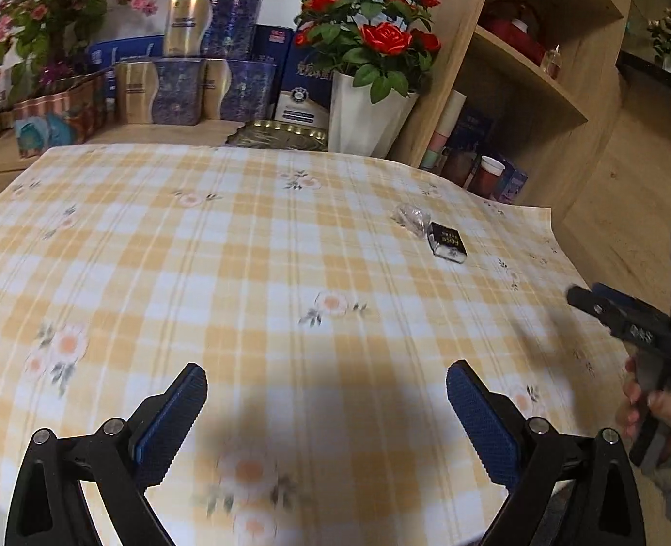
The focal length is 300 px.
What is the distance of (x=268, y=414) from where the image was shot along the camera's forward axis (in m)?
0.187

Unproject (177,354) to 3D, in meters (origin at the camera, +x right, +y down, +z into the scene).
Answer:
(-0.118, 0.061, 0.196)

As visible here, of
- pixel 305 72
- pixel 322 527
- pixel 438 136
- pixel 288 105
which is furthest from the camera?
pixel 288 105

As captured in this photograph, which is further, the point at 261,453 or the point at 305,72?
the point at 305,72

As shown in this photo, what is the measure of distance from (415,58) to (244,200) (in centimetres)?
39.3

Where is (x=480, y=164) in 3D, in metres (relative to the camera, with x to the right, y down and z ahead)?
(0.363, -0.270, 0.645)

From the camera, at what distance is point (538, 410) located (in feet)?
0.804

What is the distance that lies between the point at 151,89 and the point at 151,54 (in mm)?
141

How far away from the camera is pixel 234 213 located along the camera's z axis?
334mm

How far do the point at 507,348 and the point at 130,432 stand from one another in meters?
0.357

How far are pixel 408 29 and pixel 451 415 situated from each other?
658mm

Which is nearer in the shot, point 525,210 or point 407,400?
point 407,400

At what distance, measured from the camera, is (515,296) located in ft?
1.256

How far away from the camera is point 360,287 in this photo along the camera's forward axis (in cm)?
30.3

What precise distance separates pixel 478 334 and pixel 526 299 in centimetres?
15.7

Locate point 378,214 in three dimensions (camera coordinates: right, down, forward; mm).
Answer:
(62, -84, 423)

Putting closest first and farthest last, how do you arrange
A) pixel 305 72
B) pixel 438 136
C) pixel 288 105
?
pixel 438 136 < pixel 305 72 < pixel 288 105

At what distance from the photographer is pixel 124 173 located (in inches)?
13.26

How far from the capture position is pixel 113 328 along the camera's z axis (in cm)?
18.9

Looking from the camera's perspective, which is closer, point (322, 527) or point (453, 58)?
point (322, 527)

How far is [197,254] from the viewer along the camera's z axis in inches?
10.76

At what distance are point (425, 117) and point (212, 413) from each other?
0.584m

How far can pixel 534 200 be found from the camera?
69.3 centimetres
